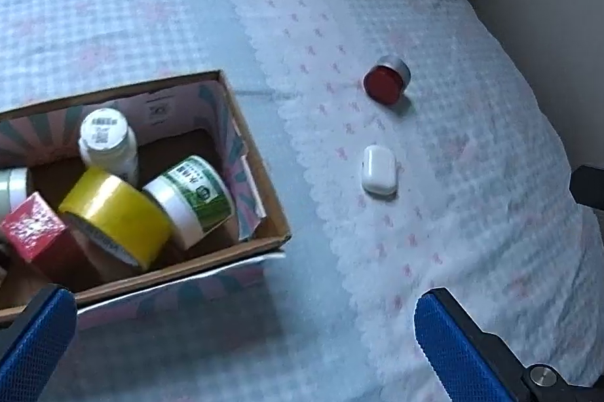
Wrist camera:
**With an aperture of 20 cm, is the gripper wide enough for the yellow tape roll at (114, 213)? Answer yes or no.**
Yes

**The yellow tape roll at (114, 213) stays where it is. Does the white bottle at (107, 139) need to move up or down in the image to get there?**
Down

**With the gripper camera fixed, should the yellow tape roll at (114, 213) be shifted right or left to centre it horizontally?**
Right

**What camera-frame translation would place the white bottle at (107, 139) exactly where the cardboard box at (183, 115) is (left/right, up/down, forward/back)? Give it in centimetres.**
Right: 4.5 cm, up: 3.1 cm and forward: 9.0 cm

